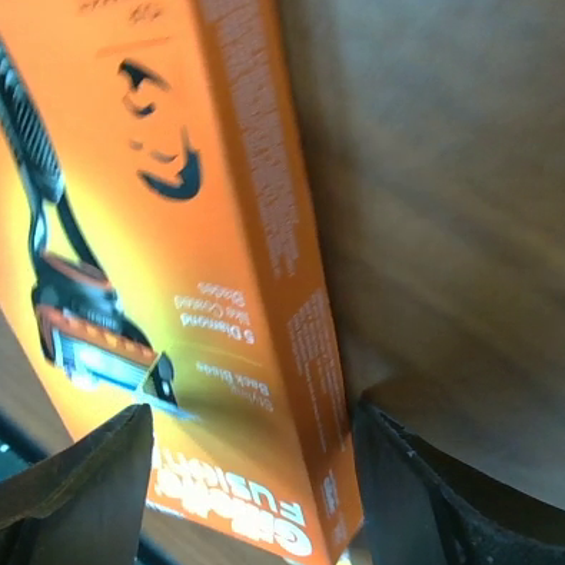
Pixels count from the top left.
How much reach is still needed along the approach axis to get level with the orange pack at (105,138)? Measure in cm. The orange pack at (105,138): 2 centimetres.
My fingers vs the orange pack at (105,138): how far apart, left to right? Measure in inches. Should be 1 inch to the left.
